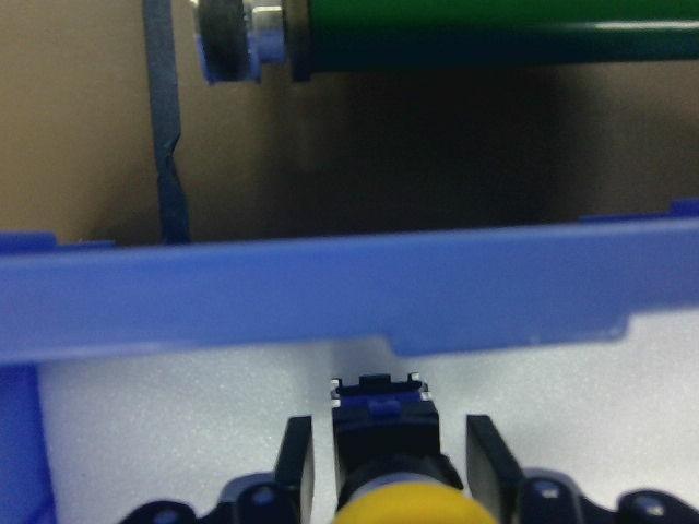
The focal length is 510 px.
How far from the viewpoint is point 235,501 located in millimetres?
110

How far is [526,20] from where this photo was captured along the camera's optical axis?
12.9cm

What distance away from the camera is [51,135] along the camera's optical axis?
0.183m

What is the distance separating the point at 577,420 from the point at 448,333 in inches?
5.99

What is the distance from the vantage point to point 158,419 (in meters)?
0.170

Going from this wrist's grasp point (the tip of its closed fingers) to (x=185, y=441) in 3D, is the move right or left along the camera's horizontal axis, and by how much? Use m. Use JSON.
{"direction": "left", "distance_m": 0.068}

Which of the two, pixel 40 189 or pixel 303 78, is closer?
pixel 303 78

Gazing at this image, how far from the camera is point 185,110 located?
188 mm

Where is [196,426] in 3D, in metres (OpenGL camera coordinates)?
(-0.053, -0.056, -0.173)

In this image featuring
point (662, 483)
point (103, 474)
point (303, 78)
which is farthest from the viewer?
point (662, 483)

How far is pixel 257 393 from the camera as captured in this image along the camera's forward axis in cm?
17.5

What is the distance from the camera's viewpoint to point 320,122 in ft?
0.635

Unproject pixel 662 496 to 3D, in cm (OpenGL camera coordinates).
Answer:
(6.5, -4.9, -10.5)

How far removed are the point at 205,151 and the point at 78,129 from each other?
4.6 cm

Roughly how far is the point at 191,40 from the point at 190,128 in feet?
0.104

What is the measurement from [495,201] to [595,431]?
0.309 ft

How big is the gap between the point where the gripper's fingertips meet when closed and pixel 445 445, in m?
0.033

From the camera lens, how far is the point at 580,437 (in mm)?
186

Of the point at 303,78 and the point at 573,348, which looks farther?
the point at 573,348

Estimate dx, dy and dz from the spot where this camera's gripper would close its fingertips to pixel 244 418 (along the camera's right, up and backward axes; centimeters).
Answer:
(-4.9, 0.4, -1.5)

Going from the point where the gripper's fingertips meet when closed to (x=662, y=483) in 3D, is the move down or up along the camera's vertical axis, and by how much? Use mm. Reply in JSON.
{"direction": "down", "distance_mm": 26}

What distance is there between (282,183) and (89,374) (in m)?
0.093

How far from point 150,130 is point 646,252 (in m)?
0.173

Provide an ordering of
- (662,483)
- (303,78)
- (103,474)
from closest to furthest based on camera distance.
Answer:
(303,78) → (103,474) → (662,483)

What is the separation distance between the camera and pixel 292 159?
19.3 cm

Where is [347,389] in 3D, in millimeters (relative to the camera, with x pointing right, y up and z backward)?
(-1, -39, -157)

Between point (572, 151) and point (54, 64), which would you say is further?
point (572, 151)
